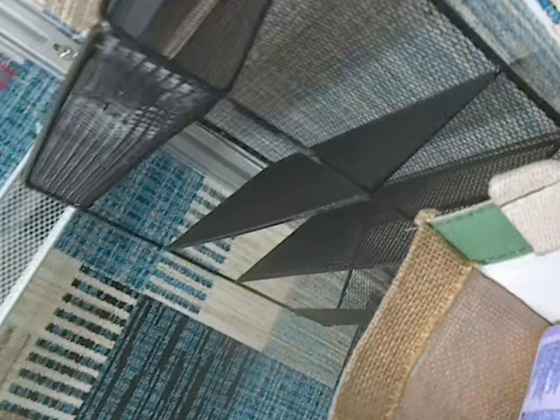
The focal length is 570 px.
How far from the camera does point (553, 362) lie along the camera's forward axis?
228mm

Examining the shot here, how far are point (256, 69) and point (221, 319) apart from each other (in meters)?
0.281

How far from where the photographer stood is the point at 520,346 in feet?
0.820

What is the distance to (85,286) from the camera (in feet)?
2.111

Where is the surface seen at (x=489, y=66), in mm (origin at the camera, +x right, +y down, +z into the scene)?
(130, -84, 341)

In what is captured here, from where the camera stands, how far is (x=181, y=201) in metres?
0.692

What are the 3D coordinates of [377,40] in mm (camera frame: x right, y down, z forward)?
(75, -115, 425)

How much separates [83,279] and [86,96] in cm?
36.5

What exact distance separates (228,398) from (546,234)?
537 millimetres

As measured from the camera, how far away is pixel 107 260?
0.655 m

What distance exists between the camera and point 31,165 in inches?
18.13

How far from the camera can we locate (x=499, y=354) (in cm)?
24.8

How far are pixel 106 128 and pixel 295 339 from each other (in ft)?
1.426

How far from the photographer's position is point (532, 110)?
13.78 inches

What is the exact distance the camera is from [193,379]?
0.667 meters

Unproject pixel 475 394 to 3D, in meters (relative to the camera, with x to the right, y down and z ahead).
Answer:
(0.089, 0.079, 0.244)
